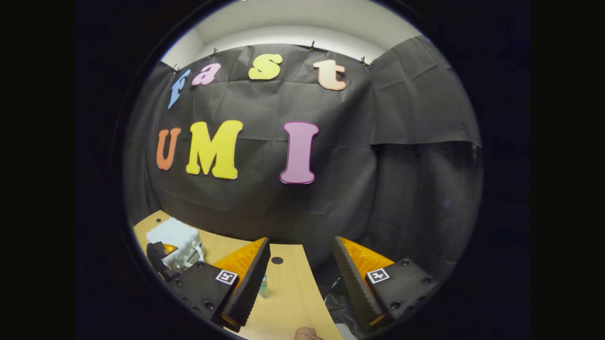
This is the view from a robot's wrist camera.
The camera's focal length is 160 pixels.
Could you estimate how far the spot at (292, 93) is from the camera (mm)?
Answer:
About 659 mm.
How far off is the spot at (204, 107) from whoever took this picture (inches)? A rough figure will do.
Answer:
Maybe 25 in.
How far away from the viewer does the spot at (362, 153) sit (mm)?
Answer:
789 mm.
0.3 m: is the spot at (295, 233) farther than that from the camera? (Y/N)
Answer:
Y.
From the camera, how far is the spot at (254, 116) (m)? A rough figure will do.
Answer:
0.65 m from the camera.
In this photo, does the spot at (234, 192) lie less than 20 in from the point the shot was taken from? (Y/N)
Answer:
N.
